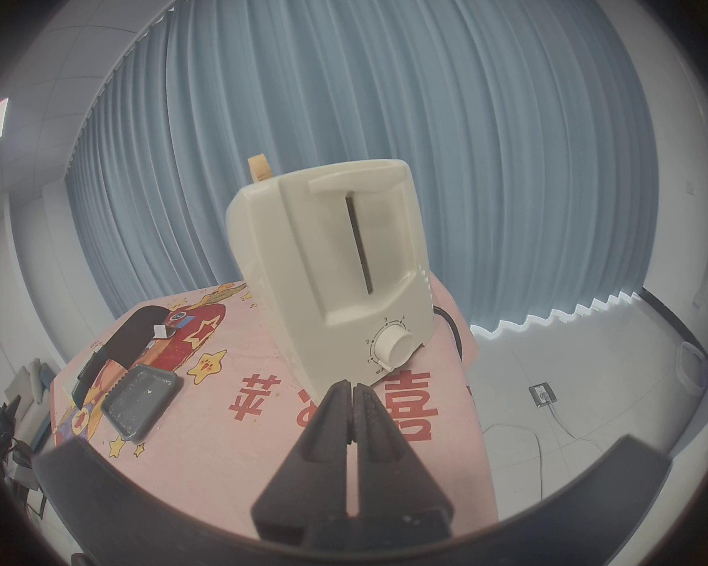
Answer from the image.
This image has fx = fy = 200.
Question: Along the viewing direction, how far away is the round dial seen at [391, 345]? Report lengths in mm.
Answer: 124

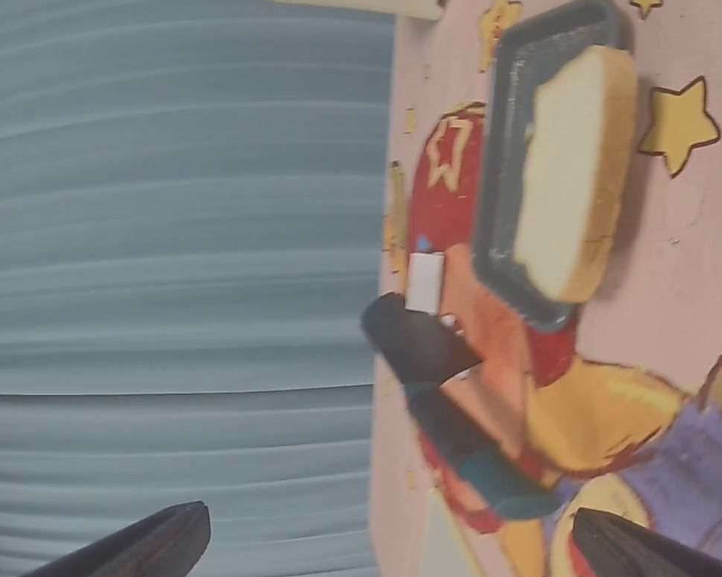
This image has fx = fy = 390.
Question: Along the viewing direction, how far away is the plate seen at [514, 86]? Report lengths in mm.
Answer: 196

